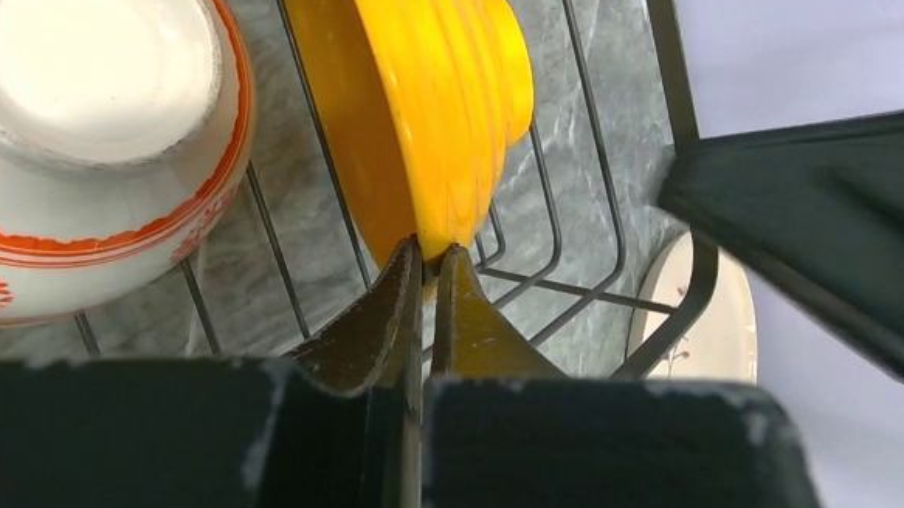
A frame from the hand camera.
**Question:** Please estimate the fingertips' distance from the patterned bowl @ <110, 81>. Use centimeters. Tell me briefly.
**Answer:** About 7.9 cm from the patterned bowl @ <110, 81>.

